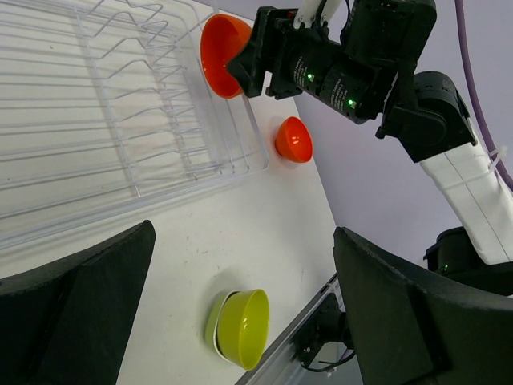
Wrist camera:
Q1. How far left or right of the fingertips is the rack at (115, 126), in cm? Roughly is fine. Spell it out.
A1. left twenty centimetres

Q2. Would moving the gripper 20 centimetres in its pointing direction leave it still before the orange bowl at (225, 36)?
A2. yep

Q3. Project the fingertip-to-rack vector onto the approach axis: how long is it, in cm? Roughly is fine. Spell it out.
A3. twenty-eight centimetres

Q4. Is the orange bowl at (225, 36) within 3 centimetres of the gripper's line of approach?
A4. nope

